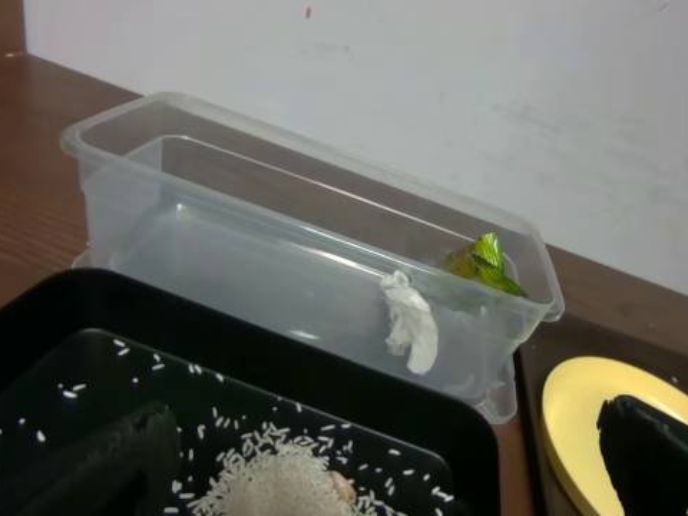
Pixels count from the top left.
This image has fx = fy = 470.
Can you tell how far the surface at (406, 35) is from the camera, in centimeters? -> 51.3 cm or so.
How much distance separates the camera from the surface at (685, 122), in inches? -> It's 19.2 in away.
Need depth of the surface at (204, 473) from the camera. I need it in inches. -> 9.4 in.
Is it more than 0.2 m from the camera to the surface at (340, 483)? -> yes
